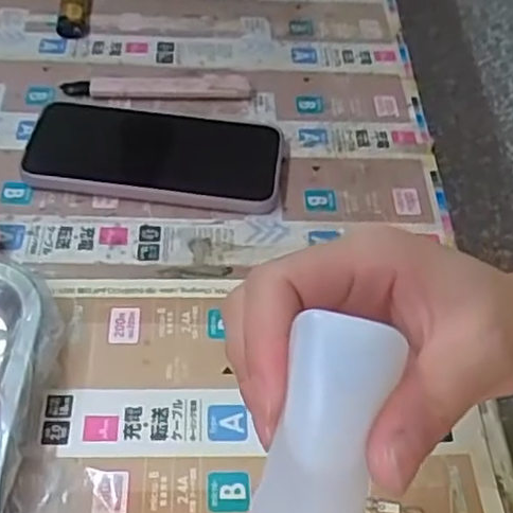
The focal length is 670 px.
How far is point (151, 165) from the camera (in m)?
0.424
